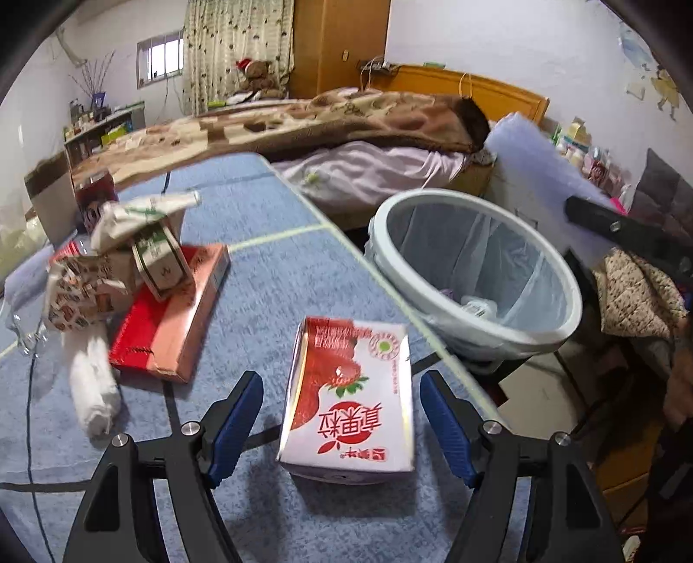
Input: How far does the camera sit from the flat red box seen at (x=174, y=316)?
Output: The z-distance from the camera to the flat red box seen at (x=174, y=316) is 13.9 cm.
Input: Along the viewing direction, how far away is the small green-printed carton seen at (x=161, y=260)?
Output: The camera is separated from the small green-printed carton seen at (x=161, y=260) by 12.9 cm.
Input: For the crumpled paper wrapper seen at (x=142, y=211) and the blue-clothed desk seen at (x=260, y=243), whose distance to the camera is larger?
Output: Given the crumpled paper wrapper seen at (x=142, y=211) and the blue-clothed desk seen at (x=260, y=243), the farther one from the lens is the blue-clothed desk.
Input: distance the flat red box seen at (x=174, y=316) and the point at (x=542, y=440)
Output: A straight line from the flat red box seen at (x=174, y=316) to the point at (x=542, y=440) would be 19.0 cm long.
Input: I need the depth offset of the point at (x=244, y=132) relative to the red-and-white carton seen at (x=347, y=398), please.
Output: From the camera, the point at (x=244, y=132) is more distant than the red-and-white carton seen at (x=347, y=398) by 59.0 cm.
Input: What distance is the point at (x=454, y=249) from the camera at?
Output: The point at (x=454, y=249) lies at roughly 35.0 cm from the camera.
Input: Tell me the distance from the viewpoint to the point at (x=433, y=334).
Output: The range from the camera to the point at (x=433, y=334) is 16.7 cm.
